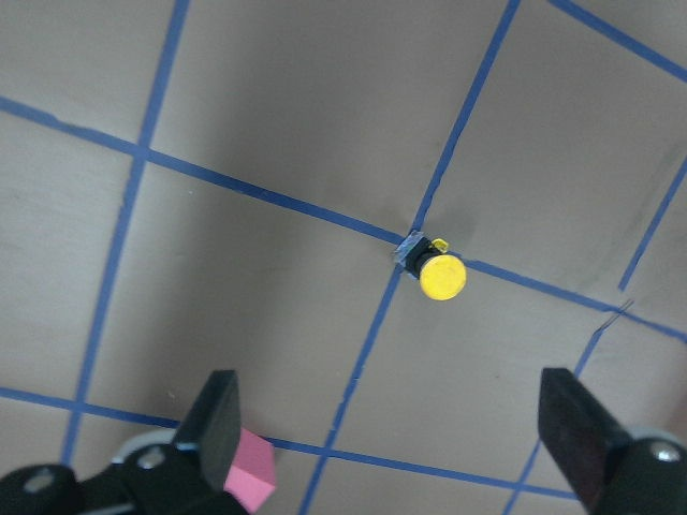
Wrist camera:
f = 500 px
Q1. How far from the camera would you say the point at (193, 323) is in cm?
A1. 45.1

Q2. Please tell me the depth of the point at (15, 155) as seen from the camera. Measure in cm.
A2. 38.0

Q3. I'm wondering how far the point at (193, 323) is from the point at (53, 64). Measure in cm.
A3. 23.1

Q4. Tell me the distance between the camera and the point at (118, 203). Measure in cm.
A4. 40.6

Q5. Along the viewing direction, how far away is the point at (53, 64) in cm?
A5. 36.5

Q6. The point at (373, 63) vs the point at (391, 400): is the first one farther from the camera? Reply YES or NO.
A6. NO

